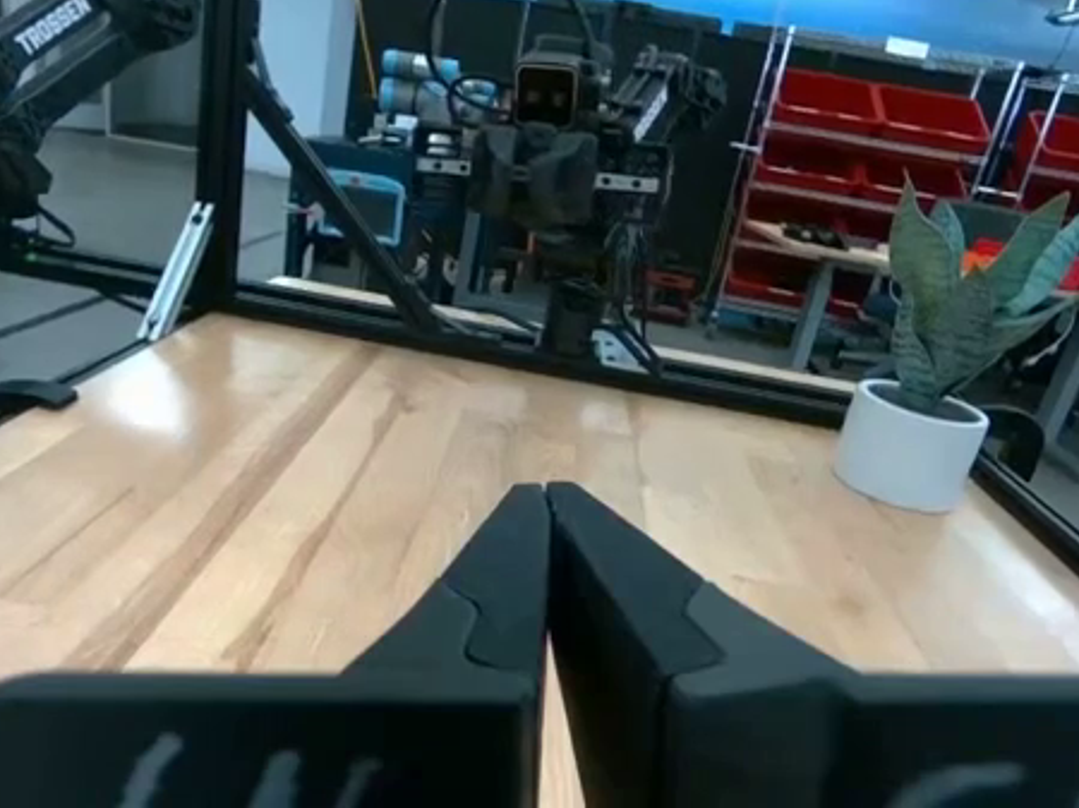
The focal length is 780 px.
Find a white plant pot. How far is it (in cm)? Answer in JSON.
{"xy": [912, 444], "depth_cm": 56.3}
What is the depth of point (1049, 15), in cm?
407.2
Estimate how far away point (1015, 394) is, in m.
3.396
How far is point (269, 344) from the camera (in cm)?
70.4
